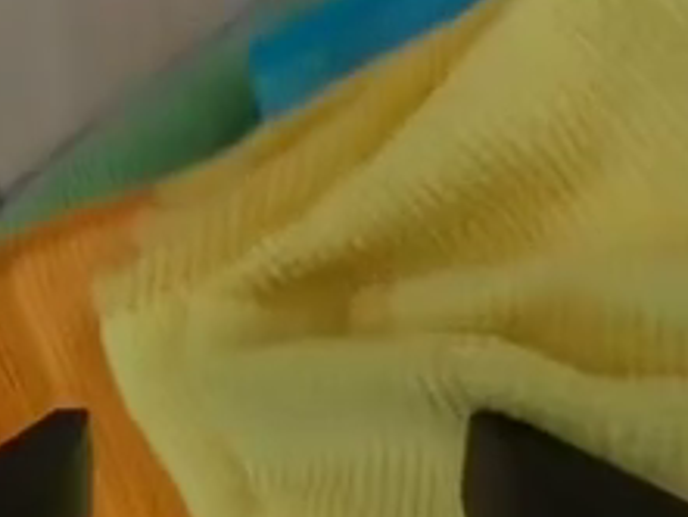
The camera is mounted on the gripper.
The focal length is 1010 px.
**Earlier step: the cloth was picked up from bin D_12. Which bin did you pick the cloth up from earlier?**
I picked it up from bin D_12.

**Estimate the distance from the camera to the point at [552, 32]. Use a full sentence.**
The distance from the camera to the point at [552, 32] comes out to 11.9 centimeters.

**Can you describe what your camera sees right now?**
I see a close, blurry view of soft, ribbed fabric with wrinkles, mostly yellow, with orange at the left and green and blue patches towards the top. A pale surface shows in the top left corner. Two dark shapes, probably my gripper's fingers, reach in at the bottom edge.

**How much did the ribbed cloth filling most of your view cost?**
Can't tell from the photo.

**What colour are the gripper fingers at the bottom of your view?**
They look black.

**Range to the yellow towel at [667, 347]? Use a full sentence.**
The yellow towel at [667, 347] sits 11.1 centimeters from the camera.

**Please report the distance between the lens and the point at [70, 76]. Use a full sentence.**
From the look of it, the point at [70, 76] is 21.4 centimeters from the camera.

